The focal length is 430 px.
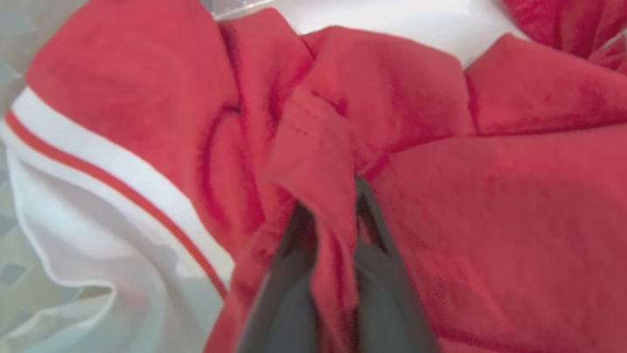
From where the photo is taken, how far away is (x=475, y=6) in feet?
0.481

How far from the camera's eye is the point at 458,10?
14.8 cm

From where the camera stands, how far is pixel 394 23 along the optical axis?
15.2 centimetres

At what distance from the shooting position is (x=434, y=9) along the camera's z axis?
149 mm
